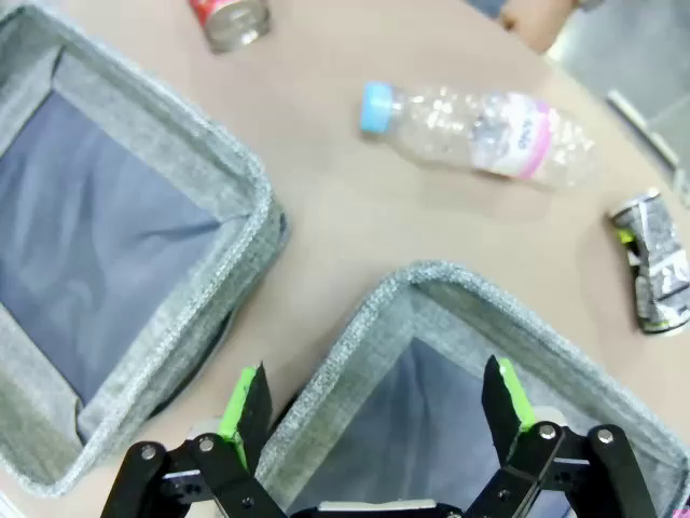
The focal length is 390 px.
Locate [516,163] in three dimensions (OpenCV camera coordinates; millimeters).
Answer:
(113, -67, 234)

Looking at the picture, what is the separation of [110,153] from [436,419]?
0.287m

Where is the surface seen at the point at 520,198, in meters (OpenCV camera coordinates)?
(0.130, -0.051, 0.269)

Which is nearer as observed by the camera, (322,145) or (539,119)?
(539,119)

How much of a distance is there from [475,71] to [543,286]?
0.579 feet

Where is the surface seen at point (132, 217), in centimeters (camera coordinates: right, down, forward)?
(-14.0, -3.3, 23.7)

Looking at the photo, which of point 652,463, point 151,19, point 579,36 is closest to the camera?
point 652,463

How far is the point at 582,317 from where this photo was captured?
0.860 feet

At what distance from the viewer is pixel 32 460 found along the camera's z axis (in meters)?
0.158

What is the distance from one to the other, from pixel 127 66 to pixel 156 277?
13.0 cm

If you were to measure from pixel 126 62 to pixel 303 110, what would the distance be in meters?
0.127

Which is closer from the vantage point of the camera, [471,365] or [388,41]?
[471,365]

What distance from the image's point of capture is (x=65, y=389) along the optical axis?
0.215 m

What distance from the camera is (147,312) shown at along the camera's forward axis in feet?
0.750

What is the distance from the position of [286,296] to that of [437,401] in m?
0.117

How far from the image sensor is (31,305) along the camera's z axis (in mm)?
222

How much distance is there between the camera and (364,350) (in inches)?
9.07

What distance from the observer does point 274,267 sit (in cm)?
24.7

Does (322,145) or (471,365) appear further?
(322,145)

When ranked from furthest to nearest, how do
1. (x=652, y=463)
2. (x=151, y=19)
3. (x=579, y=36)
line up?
(x=579, y=36) > (x=151, y=19) > (x=652, y=463)

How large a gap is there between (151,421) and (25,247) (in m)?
0.160

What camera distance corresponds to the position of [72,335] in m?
0.222

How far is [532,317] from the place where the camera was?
0.542 feet
